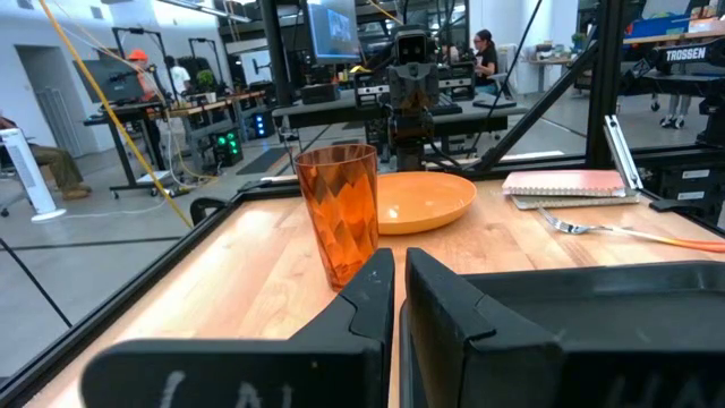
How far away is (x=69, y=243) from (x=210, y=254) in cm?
338.4

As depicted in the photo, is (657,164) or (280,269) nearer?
(280,269)

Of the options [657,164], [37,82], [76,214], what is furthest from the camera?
[37,82]

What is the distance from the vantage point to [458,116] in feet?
3.63

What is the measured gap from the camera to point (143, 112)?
4011mm

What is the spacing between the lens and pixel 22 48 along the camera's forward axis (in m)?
4.69

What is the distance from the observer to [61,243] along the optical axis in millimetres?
3095

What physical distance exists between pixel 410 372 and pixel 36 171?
16.025ft

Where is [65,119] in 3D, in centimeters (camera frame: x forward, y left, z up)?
(512.8, 424.4, 124.2)

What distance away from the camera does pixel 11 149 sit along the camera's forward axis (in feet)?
11.77

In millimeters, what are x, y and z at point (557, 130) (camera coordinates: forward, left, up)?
(4413, -2329, 926)

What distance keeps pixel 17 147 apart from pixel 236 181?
2.08 m

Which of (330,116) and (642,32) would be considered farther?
(642,32)

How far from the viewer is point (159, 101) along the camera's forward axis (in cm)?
412.6

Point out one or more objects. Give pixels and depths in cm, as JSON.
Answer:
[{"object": "cup", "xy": [338, 213], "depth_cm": 37.3}]

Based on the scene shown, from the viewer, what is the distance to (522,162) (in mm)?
771

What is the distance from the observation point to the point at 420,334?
87 mm

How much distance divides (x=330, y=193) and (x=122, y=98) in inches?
180.56
